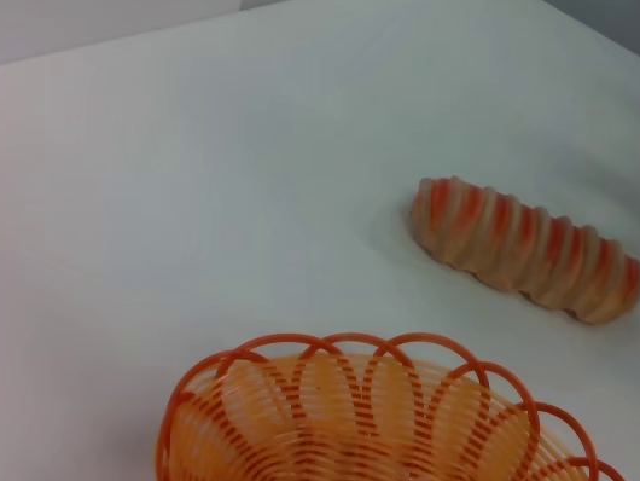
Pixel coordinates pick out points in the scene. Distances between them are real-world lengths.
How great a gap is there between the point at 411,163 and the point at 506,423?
8.84 inches

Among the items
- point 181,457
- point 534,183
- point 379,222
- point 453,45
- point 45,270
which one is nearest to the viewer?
point 181,457

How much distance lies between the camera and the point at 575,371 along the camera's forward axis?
395mm

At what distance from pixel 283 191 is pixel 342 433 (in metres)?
0.17

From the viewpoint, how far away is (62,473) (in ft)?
0.90

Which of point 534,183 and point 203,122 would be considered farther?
point 534,183

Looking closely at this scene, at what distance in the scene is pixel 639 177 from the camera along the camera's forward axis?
1.904 ft

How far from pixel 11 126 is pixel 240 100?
14.8cm

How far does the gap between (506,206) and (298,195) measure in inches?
4.78

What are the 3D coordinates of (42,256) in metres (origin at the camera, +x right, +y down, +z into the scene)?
(-0.129, 0.008, 0.348)

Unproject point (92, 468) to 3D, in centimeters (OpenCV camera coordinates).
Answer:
(-8.5, 8.5, 28.0)

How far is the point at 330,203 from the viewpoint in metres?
0.44

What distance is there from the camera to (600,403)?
38.3 cm

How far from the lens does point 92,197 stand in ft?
1.27

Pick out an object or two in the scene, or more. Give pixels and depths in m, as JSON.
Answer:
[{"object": "basket", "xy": [395, 438], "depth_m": 0.316}, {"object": "long bread", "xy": [528, 248], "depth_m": 0.408}]

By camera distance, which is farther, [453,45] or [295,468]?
[453,45]

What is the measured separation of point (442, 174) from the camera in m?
0.50

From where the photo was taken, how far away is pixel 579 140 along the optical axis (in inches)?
23.51
